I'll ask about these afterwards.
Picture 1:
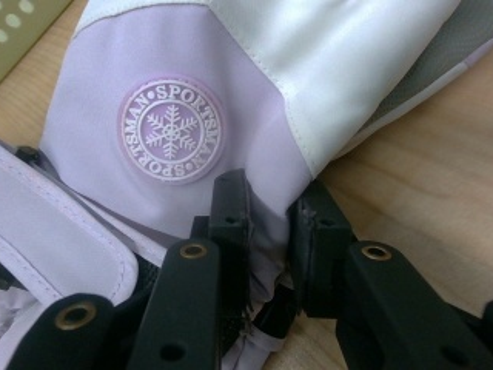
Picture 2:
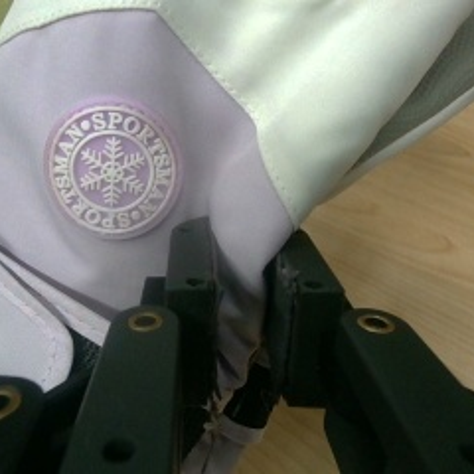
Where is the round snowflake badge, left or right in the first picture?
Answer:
left
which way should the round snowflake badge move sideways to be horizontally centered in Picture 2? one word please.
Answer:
right
